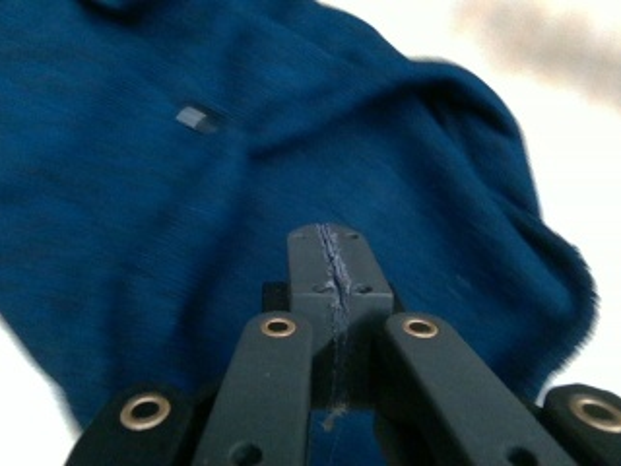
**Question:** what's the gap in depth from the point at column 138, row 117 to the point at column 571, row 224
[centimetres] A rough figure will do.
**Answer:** My estimate is 3 cm.

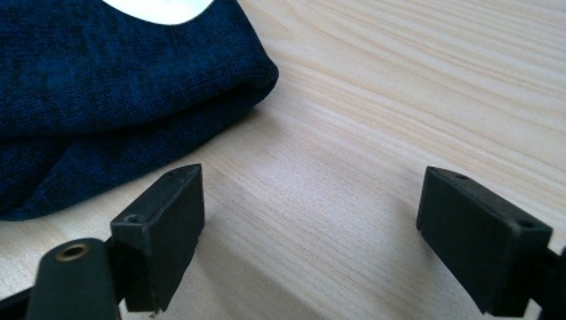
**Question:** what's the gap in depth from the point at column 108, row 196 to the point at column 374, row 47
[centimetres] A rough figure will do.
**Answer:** My estimate is 4 cm.

